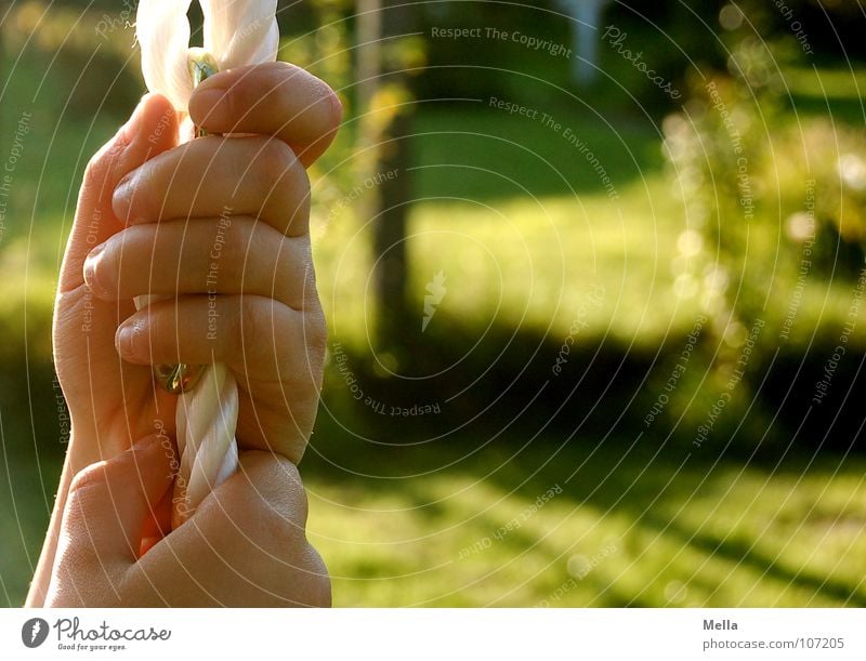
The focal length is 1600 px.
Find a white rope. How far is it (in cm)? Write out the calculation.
Pixel: (206, 439)
Endpoints: (180, 524), (219, 364)
Apparent size = √((219 − 180)² + (524 − 364)²) = 165 px
Real size ≈ 3.1 cm
Distance from the camera = focal length × real size / apparent size = 1600 × 3.1 / 165 = 30.1 cm
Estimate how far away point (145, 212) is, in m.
0.301
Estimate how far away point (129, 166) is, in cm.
31.0
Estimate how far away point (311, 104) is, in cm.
29.6
